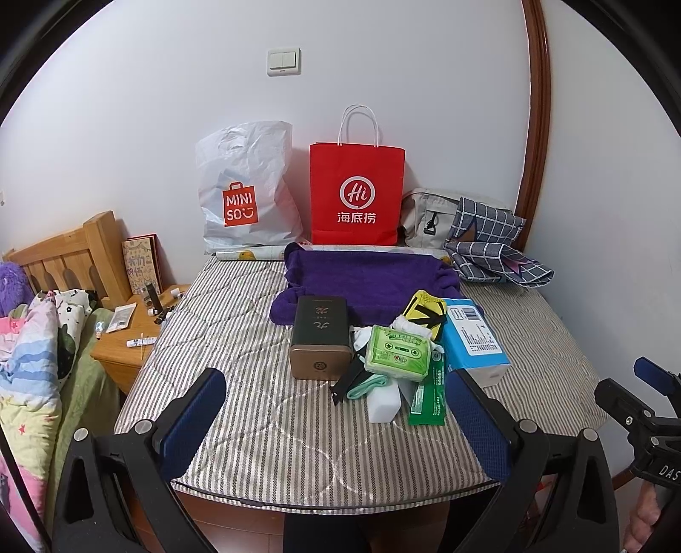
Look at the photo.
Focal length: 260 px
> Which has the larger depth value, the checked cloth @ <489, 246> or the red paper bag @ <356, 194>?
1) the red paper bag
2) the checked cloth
1
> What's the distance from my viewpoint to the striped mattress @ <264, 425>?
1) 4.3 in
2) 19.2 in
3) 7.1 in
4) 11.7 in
4
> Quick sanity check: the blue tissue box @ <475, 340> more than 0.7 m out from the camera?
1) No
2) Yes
1
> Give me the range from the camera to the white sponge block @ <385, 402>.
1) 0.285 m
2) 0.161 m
1
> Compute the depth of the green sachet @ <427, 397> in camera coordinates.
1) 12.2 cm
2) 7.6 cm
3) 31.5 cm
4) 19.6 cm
3
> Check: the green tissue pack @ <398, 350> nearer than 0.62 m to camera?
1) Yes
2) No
1
